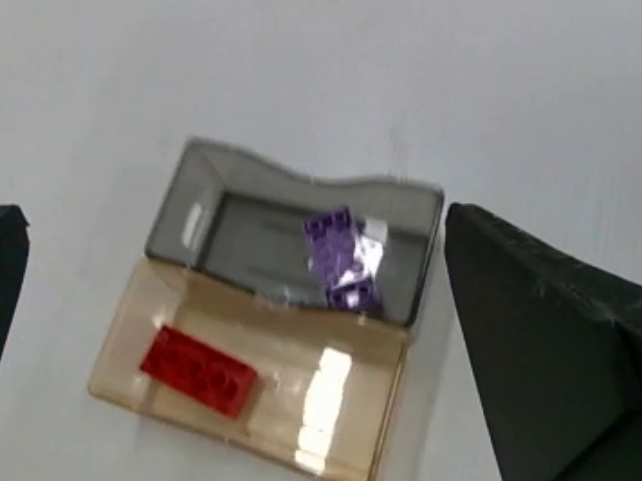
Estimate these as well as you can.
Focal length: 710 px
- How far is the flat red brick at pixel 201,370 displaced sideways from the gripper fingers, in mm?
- 27 mm to the left to line up with the flat red brick at pixel 201,370.
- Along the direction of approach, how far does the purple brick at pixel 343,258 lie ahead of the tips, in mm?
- 134 mm in the pointing direction.
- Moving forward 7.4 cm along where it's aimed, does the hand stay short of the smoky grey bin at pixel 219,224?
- Yep.
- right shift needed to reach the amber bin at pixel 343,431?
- Yep.
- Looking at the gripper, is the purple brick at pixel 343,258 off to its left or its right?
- Right!
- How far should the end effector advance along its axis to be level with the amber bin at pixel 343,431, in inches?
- The amber bin at pixel 343,431: 1.7 in.
